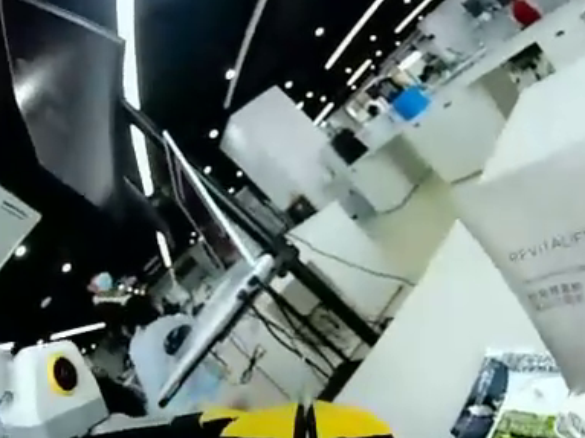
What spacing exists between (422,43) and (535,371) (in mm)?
5134

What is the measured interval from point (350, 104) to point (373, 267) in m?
3.392

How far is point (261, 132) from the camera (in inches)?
165.08

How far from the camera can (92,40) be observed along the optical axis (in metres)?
0.327

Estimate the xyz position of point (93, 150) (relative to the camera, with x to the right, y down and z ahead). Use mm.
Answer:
(-431, -164, 600)

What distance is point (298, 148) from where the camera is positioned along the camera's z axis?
13.883 feet

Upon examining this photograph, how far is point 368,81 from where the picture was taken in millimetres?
4816

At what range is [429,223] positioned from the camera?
2.580m

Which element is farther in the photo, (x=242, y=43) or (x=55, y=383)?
(x=242, y=43)

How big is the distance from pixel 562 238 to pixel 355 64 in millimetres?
5462

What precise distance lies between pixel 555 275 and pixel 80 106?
66.0 cm

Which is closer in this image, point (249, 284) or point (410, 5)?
point (249, 284)

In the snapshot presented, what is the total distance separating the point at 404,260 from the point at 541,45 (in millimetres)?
1961

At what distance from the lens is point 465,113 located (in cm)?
226.8

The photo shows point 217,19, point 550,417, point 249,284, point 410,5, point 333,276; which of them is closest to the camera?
point 550,417

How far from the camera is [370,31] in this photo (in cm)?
458.4

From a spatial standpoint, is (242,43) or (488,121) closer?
(488,121)

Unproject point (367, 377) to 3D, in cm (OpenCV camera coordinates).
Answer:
(9.4, 19.9, 36.5)

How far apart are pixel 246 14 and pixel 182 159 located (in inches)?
133.21

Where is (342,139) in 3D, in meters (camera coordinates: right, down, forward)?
(0.585, -0.953, 3.728)

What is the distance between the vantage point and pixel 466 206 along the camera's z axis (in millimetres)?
96

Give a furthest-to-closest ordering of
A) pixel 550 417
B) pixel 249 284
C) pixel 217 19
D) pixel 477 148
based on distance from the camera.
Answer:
1. pixel 217 19
2. pixel 477 148
3. pixel 249 284
4. pixel 550 417

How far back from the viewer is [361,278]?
2.115 metres
